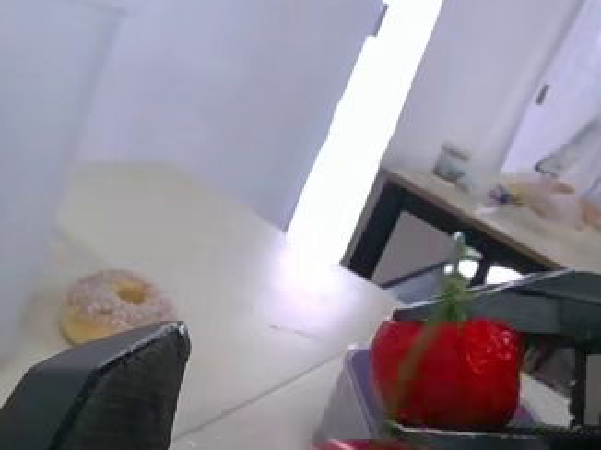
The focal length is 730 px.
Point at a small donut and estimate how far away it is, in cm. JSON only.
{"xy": [107, 301], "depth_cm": 48.3}
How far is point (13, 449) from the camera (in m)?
0.06
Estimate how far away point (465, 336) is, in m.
0.14
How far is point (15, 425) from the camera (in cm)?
6.6
